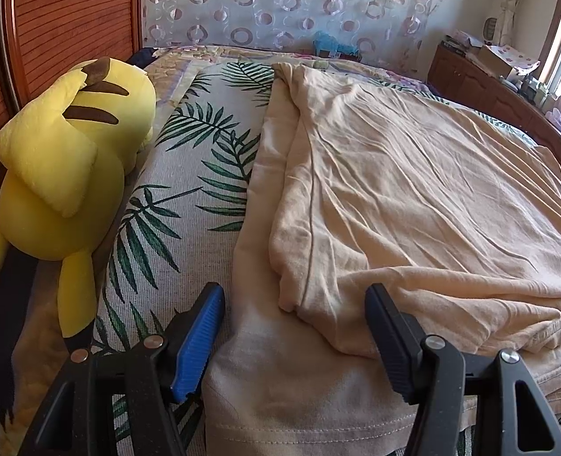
**Depth of the point at x=478, y=215 from the viewer (cm)? No need to be exact. Return JSON.**
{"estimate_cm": 17}

**farther from camera: the point at x=263, y=198 than the point at x=469, y=104? Return JSON.**
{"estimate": false}

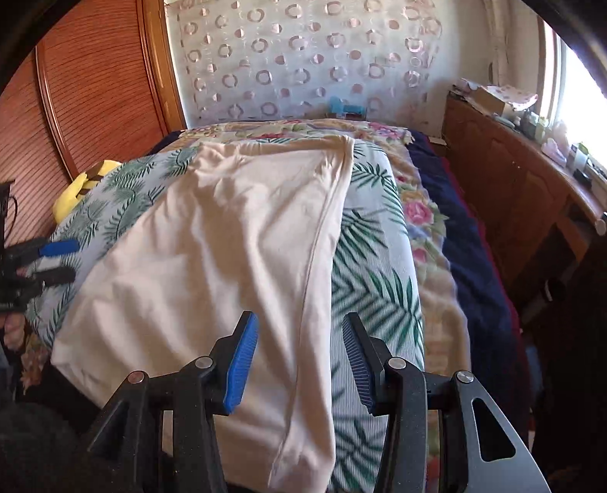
**Depth of the point at x=383, y=83 from the viewer (cm)? No need to be exact. Return JSON.**
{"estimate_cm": 149}

**farther from camera: the point at x=259, y=56 than the point at x=388, y=226? Return JSON.**
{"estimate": true}

